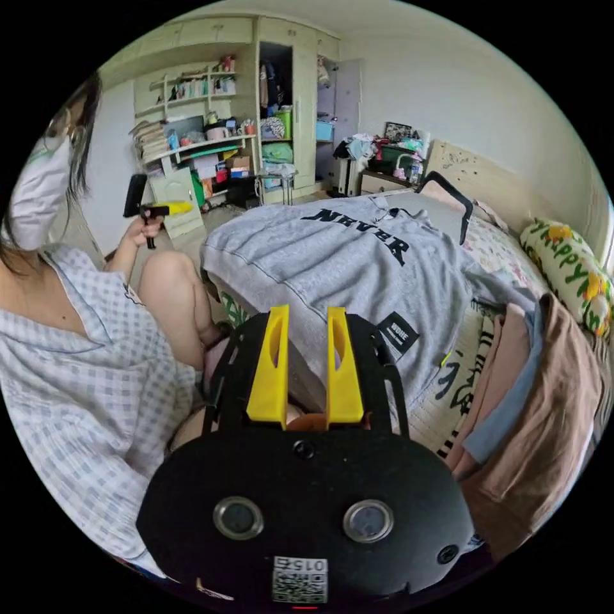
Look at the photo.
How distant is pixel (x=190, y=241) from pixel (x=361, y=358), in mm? Around 2042 mm, point to point.
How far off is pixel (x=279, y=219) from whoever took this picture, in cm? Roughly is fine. 51 cm.
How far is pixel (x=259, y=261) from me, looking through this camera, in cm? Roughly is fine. Looks like 35 cm.
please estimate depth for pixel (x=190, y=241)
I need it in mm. Its depth is about 1556 mm.
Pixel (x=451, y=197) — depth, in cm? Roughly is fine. Close to 110 cm.
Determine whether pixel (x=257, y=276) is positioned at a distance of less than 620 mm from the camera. yes
